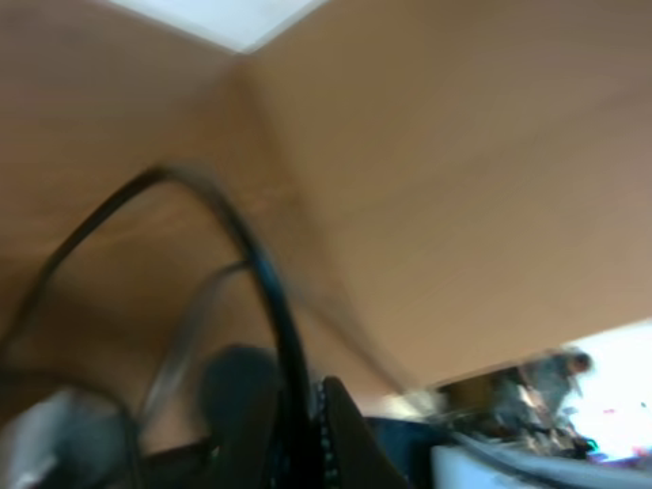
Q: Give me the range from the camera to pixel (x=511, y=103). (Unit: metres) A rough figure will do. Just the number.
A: 0.81
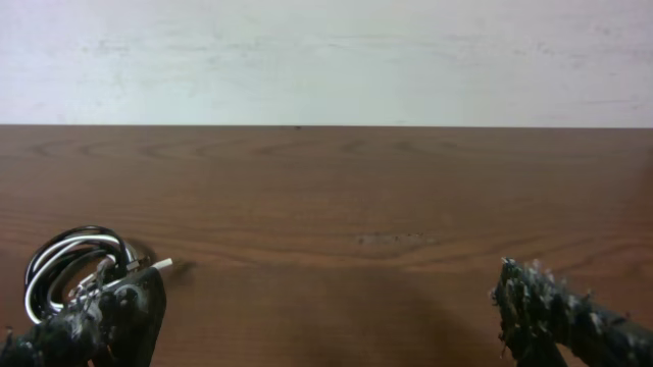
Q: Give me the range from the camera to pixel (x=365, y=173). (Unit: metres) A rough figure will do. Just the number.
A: 0.46
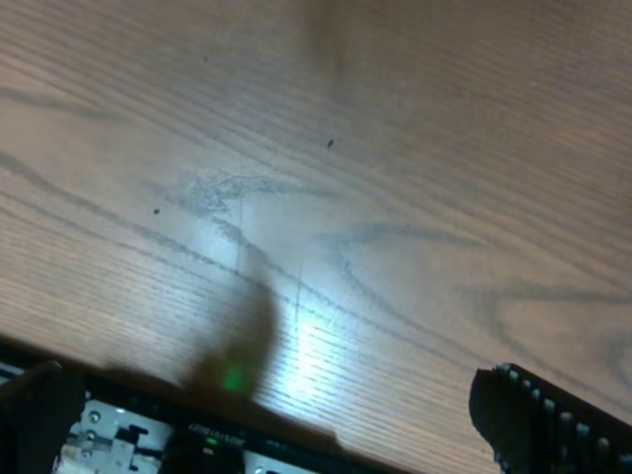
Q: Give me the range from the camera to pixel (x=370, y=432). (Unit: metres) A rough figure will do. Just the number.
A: 0.34
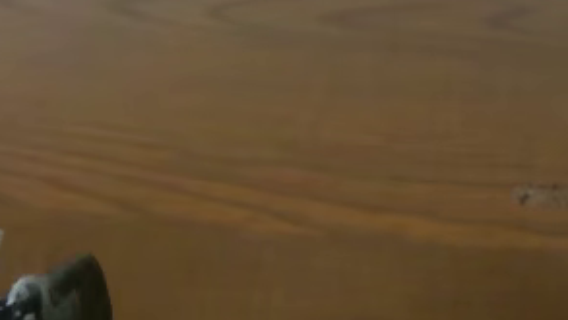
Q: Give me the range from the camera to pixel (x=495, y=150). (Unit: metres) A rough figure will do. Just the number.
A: 0.36
